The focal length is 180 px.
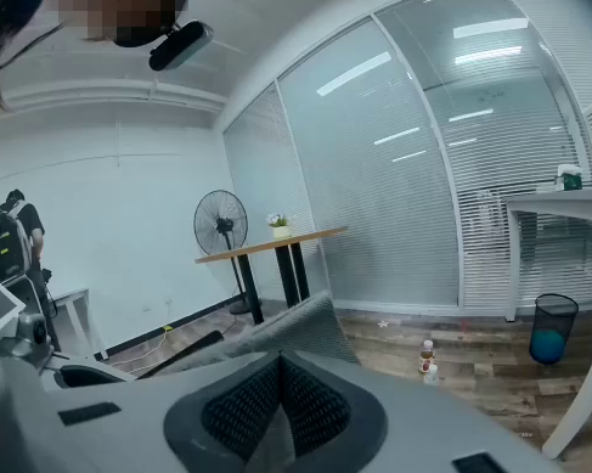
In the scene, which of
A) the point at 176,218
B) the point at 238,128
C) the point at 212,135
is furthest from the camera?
the point at 212,135

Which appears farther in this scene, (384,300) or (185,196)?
(185,196)

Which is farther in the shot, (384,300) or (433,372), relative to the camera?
(384,300)

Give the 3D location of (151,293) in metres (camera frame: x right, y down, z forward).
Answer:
(-1.573, 0.587, 1.582)

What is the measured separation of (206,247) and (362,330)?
177.0cm

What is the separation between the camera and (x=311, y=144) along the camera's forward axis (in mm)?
1565

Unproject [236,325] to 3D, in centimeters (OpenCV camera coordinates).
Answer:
(-58.8, 87.7, 162.2)

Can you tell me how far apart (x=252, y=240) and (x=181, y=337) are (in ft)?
4.593

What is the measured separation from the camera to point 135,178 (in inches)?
63.38

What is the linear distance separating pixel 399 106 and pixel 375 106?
177 millimetres

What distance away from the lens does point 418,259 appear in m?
1.167

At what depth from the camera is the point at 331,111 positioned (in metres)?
1.395

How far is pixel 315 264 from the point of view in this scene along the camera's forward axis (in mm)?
1747

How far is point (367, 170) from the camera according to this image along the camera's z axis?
51.70 inches

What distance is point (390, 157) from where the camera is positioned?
119.1 cm

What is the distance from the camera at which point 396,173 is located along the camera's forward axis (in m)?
1.185

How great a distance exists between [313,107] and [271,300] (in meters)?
2.123
